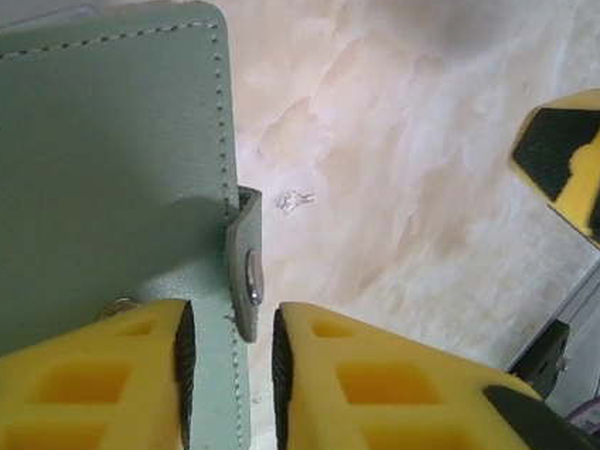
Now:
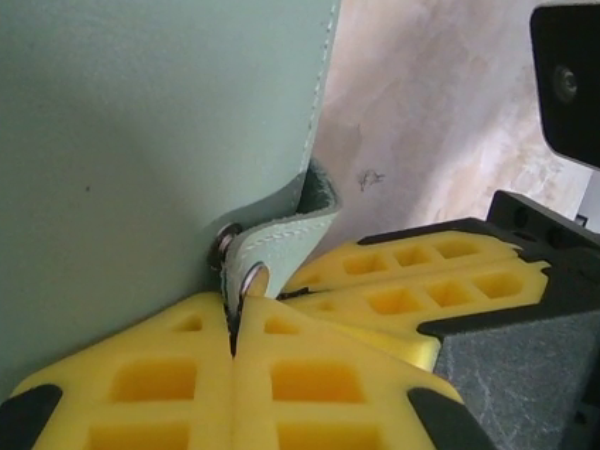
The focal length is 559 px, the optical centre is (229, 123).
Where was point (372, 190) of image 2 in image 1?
[301, 211]
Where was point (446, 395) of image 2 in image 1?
on the gripper
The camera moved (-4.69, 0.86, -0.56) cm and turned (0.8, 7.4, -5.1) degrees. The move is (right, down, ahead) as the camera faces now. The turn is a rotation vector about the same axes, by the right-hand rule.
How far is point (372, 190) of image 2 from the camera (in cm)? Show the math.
Match in image 1: (301, 211)
Lens distortion: small
Without the rotation = (301, 211) rotated by (-0.8, -7.4, 5.1) degrees = (220, 221)
Parallax in x = 220 - 372 = -152 px
Pixels from centre = 220 - 229 = -9 px
Depth = (focal length · move right - pixels from centre · move ahead) / parallax = (559 · (-4.69) - (-9) · (-0.56)) / (-152) = (-2621.71 - 5.04) / (-152) = -2626.75 / (-152) = 17.3 cm
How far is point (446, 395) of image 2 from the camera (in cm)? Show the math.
Match in image 1: it moves with the camera, so can't triangulate
Estimated depth ≈ 6.2 cm
